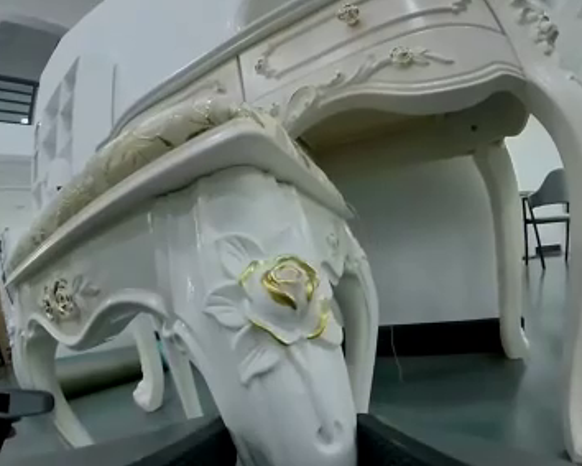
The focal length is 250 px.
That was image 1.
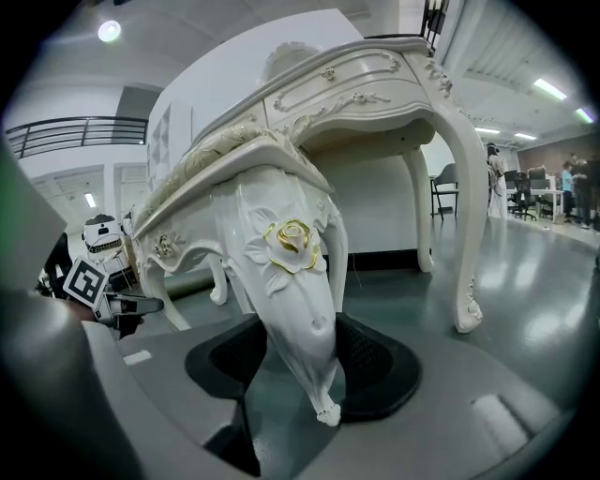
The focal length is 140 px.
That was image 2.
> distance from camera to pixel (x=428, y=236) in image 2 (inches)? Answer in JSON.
{"answer_in": 20.0}
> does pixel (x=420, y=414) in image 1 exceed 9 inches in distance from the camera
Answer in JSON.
{"answer": true}
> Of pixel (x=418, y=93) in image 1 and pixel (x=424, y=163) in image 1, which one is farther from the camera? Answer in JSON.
{"answer": "pixel (x=424, y=163) in image 1"}
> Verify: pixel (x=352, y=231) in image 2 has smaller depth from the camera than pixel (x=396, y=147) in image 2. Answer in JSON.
{"answer": false}
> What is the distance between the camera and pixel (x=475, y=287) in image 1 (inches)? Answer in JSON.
{"answer_in": 24.1}
